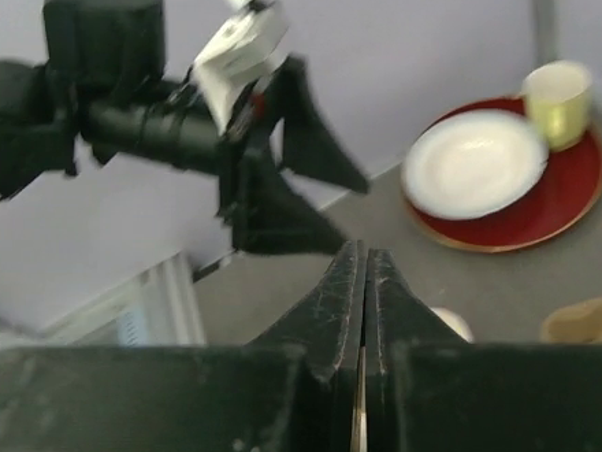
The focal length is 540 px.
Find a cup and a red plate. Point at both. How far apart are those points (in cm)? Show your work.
Cup: at (557, 86), depth ≈ 76.1 cm
Red plate: at (569, 188), depth ≈ 75.9 cm
Difference in the image plane ≈ 14.5 cm
Depth difference = 76.1 - 75.9 = 0.2 cm
Distance = √(difference in the image plane² + depth difference²) = √(14.5² + 0.2²) = 14.5 cm
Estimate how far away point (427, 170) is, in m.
0.825
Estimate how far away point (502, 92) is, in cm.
98.2
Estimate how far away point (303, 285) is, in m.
0.800
